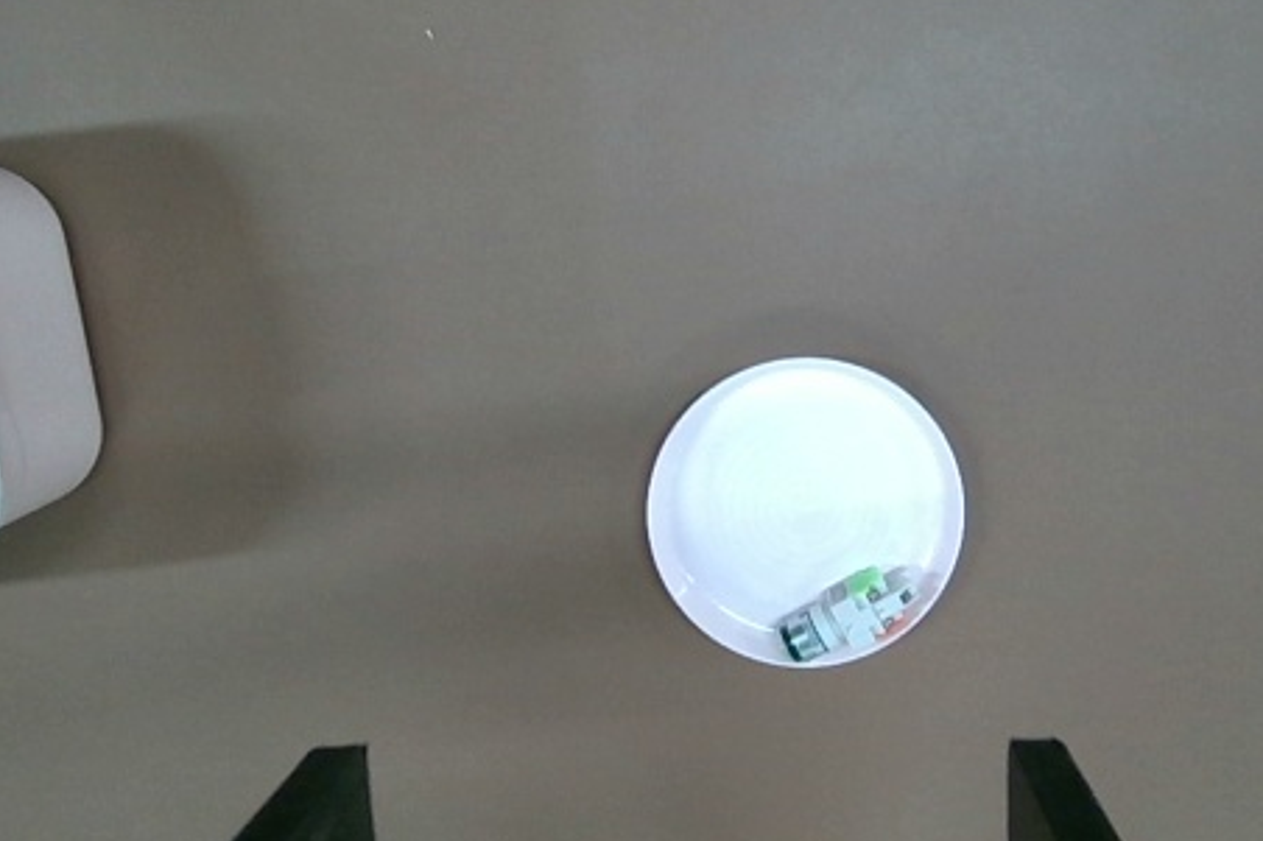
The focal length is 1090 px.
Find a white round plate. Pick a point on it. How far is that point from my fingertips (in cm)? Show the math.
Where the fingertips would meet: at (689, 764), depth ≈ 16.4 cm
White round plate: at (783, 465), depth ≈ 64.2 cm
Forward = object depth − fingertip depth = 64.2 − 16.4 = 47.8 cm
Right of the fingertips ≈ 2.4 cm
Down from the fingertips ≈ -0.4 cm
Distance = √(forward² + right² + down²) = √(47.8² + 2.4² + (-0.4)²) = 47.9 cm
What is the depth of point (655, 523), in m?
0.638
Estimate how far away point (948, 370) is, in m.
0.638
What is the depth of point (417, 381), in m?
0.640
